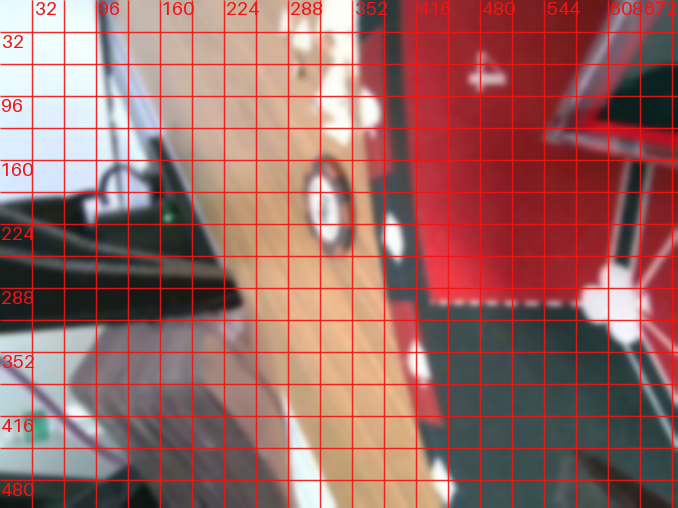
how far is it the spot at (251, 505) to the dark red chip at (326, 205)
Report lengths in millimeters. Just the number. 172
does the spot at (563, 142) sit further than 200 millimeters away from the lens No.
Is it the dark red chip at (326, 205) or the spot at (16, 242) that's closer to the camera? spot at (16, 242)
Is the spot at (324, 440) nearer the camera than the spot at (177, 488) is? No.
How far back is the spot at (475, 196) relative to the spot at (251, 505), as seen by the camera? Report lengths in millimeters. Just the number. 79
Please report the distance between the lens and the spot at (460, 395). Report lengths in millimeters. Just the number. 185
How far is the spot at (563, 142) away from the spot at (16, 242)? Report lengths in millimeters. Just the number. 117
